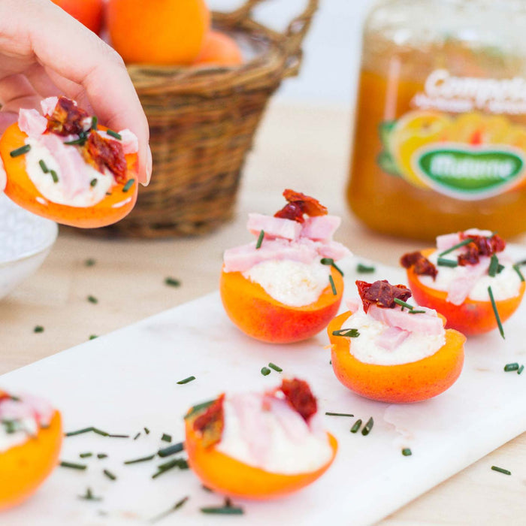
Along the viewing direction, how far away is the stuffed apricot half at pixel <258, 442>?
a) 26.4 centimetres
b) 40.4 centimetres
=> b
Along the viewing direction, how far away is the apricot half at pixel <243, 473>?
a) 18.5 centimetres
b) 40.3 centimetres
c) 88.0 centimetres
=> b
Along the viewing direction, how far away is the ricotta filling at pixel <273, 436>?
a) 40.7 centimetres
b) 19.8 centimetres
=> a
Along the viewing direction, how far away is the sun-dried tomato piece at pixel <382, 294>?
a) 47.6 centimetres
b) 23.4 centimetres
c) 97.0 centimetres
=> a
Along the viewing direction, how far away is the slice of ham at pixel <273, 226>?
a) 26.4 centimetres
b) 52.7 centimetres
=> b
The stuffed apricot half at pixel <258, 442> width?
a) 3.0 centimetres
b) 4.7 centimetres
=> b
